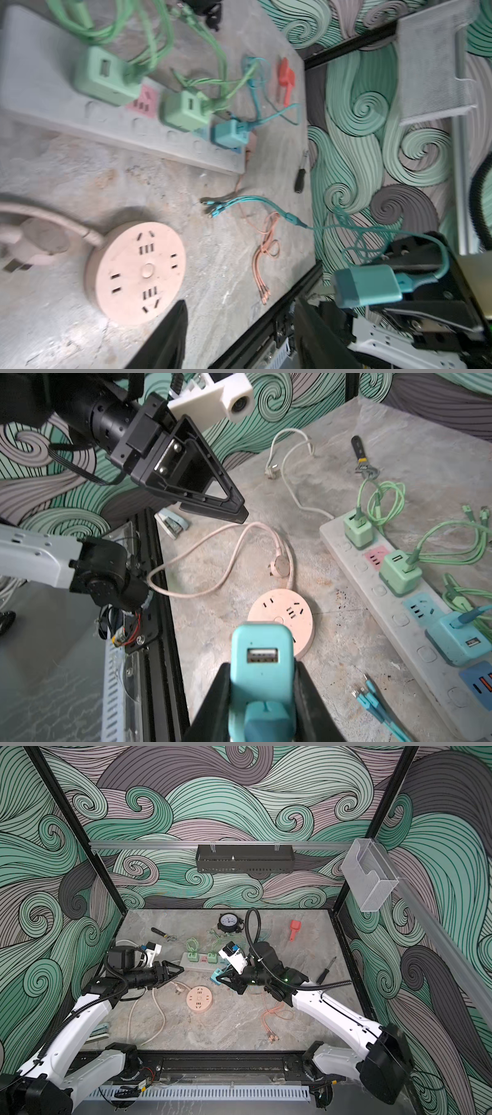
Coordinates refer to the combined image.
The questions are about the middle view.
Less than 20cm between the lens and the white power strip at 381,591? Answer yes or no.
No.
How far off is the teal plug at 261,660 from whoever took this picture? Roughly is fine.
About 8cm.
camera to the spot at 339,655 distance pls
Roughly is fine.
About 28cm.
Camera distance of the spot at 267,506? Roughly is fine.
About 49cm.
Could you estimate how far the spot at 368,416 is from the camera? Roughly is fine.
About 54cm.
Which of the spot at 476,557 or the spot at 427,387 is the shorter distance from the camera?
The spot at 476,557.
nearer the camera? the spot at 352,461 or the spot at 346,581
The spot at 346,581.
